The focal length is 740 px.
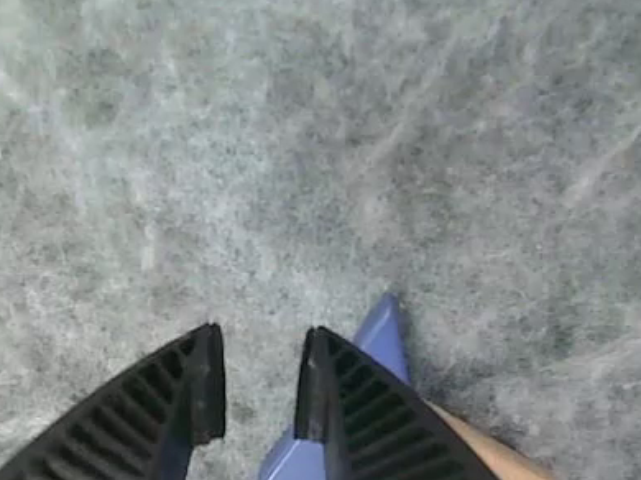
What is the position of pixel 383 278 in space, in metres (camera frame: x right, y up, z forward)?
(0.013, -0.008, 0.152)

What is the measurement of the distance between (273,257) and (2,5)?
0.070 meters

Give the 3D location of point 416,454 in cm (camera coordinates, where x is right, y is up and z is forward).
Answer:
(1.3, -2.8, 10.1)

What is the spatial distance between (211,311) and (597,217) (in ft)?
0.257

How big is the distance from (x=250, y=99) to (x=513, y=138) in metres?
0.051

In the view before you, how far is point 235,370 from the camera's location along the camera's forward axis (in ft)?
0.522

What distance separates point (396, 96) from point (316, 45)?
0.018m

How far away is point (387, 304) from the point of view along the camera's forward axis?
0.152m

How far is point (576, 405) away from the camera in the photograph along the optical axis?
0.525 ft

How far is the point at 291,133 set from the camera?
0.142 metres

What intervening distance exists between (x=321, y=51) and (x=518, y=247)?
0.179ft

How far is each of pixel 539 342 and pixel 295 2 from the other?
8.3 centimetres

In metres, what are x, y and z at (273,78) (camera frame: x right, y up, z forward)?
(-0.009, 0.031, 0.140)

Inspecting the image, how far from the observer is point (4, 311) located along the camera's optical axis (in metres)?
0.153

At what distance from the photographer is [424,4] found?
5.46 inches

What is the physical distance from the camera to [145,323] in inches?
6.09

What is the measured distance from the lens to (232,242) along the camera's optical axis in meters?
0.149

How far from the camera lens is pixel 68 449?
0.096m
